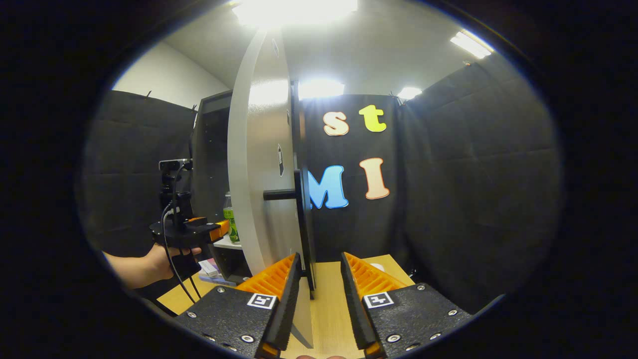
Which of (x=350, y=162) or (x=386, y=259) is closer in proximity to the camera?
(x=386, y=259)

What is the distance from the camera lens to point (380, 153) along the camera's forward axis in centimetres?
100.2

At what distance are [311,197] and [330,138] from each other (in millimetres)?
459

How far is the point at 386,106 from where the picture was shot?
41.66 inches

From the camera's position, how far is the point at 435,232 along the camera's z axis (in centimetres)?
71.9

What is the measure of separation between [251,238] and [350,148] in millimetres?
987

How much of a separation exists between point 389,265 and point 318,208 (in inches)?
22.47

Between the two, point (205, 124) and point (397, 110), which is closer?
point (205, 124)

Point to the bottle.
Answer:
(230, 219)

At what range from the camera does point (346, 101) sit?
107.7 centimetres

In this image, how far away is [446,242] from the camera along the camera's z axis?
640 mm

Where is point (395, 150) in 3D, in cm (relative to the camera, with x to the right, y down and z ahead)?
(52.2, -25.9, 99.8)

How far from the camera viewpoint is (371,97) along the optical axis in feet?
3.548

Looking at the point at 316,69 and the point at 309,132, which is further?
the point at 316,69

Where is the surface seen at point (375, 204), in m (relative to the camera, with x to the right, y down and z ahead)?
(0.350, 0.153, 0.957)

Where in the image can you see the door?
(259, 174)

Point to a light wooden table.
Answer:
(326, 309)

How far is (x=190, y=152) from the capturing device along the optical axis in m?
0.900

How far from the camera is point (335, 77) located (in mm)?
1952

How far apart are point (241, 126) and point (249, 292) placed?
12.9cm
